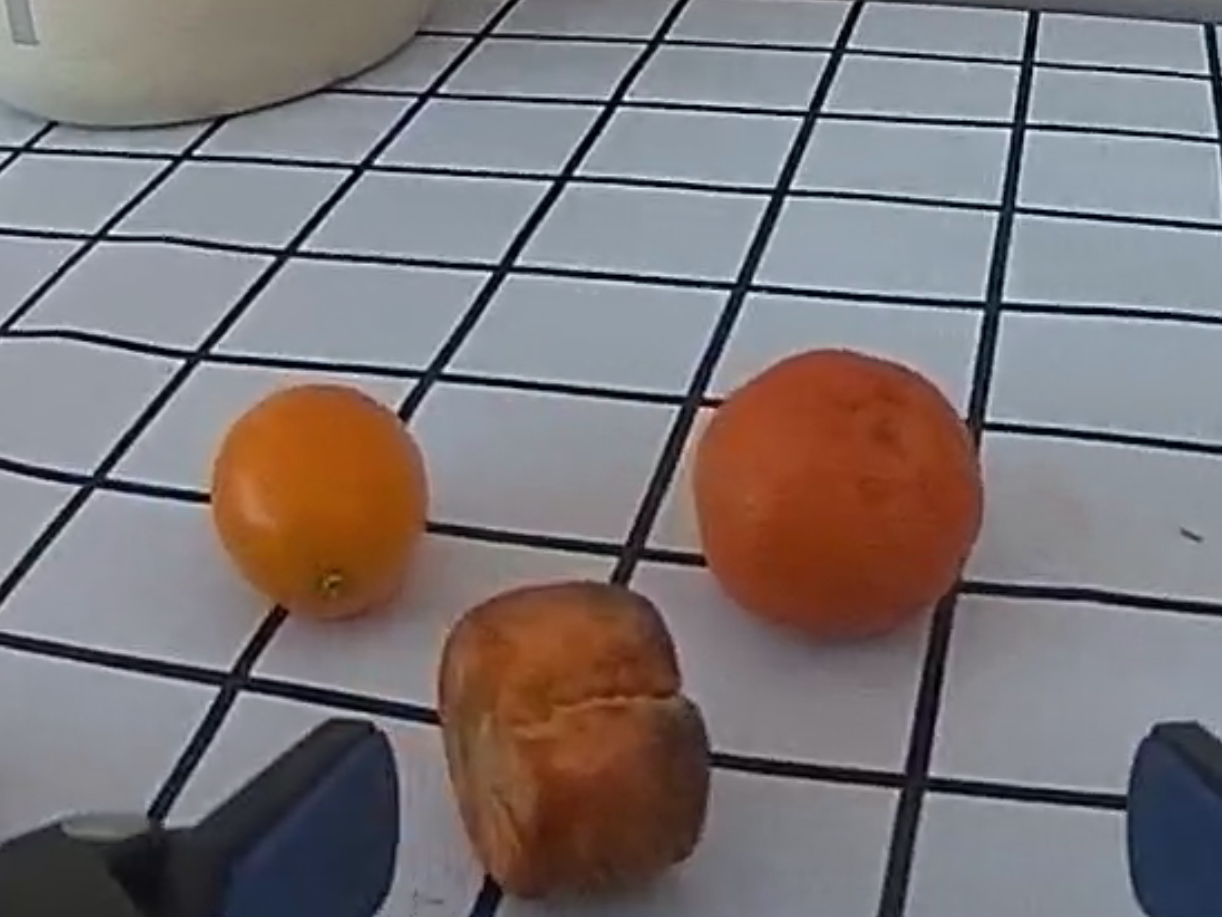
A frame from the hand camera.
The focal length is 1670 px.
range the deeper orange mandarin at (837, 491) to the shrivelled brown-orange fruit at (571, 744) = 5.5cm
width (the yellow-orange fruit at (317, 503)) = 3.2cm
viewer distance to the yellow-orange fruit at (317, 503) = 22.6cm
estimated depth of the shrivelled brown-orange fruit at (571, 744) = 17.8cm
